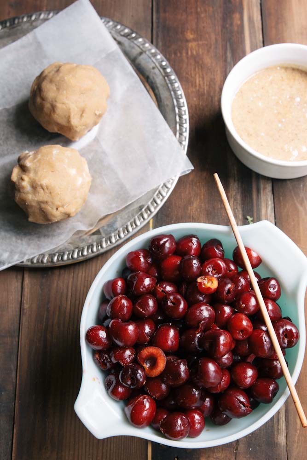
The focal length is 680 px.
Tell me the distance between the camera and the pile of cherry near (189, 336).
(A) 102 centimeters
(B) 50 centimeters
Answer: B
Camera-to-round dough ball near (68, 99) range?
(A) 101 centimeters
(B) 61 centimeters
Answer: B
Which is closer: the ball of dough near (51, 183), the glossy cherry near (141, 411)?
(A) the glossy cherry
(B) the ball of dough
Answer: A
How far is the point at (134, 58) from me, looking through this camera?
(A) 65 centimeters
(B) 113 centimeters
Answer: A
What's the as-the-crow-flies distance from the ball of dough near (51, 183) to the pile of cherry near (189, 336)?
(A) 19 centimeters
(B) 9 centimeters
Answer: A
